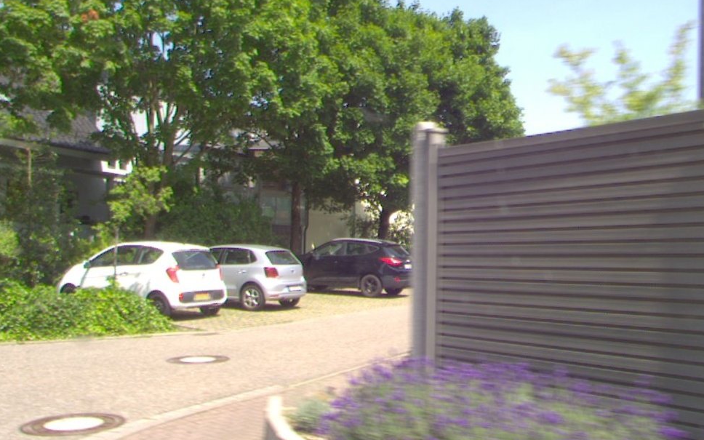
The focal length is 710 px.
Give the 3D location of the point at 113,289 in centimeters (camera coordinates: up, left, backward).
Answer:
(-114, 399, -1268)

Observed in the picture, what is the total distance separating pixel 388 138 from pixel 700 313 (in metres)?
20.3

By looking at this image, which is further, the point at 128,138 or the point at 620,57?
the point at 128,138

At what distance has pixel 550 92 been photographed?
3799 mm

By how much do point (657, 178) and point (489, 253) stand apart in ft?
3.62

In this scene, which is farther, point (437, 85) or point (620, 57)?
point (437, 85)

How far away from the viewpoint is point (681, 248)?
3061 mm

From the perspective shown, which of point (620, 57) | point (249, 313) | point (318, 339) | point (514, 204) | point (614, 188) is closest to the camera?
point (614, 188)

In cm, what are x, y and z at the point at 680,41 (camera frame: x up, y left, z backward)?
(108, -205, -427)

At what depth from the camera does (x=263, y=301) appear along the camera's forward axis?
1653 centimetres

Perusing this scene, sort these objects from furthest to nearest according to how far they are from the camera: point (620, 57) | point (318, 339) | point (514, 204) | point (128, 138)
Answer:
point (128, 138) > point (318, 339) > point (620, 57) > point (514, 204)

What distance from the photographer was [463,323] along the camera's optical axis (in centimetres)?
415

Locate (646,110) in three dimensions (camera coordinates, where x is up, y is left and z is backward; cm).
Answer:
(59, -164, -382)

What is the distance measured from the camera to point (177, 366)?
29.3 ft

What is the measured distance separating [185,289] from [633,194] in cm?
1214

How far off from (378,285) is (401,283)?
0.68 meters

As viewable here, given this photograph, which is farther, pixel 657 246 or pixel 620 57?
pixel 620 57

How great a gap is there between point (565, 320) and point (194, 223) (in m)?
17.6

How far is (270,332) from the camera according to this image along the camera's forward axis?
41.8 ft

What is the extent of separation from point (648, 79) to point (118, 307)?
10.3 m

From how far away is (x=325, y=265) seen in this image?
21.8 m

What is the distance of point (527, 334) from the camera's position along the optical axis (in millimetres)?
3772

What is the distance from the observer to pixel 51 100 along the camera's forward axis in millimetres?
16176
